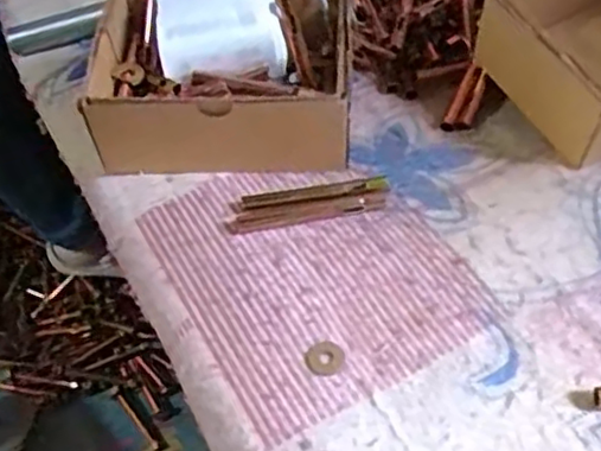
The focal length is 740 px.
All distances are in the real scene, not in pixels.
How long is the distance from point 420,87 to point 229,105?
0.186m

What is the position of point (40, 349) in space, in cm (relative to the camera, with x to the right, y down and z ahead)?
(-36.0, 17.2, 101.4)

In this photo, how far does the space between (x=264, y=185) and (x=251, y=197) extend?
2.5 centimetres

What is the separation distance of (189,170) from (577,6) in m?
0.330

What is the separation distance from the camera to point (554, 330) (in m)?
0.451

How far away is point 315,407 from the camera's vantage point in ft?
1.374

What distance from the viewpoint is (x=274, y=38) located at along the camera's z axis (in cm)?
53.1

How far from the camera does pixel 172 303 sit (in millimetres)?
479

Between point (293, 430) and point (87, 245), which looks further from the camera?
point (87, 245)

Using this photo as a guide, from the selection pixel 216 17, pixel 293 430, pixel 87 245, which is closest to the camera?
pixel 293 430

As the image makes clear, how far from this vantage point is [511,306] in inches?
18.21

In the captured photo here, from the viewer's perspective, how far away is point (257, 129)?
510 mm

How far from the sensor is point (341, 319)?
1.505 feet

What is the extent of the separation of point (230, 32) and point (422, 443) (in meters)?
0.306

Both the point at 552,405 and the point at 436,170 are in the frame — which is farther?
the point at 436,170

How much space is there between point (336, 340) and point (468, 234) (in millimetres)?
122

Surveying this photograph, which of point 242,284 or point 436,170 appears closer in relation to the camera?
point 242,284

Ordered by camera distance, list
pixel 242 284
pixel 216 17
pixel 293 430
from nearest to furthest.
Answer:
pixel 293 430 → pixel 242 284 → pixel 216 17

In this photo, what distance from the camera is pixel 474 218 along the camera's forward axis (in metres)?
0.505

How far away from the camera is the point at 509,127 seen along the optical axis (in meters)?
0.573

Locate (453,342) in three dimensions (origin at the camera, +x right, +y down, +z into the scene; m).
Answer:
(0.092, 0.071, 0.450)

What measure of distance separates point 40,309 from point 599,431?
0.832 meters

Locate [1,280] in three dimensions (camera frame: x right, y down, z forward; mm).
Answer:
(-441, 81, 1080)
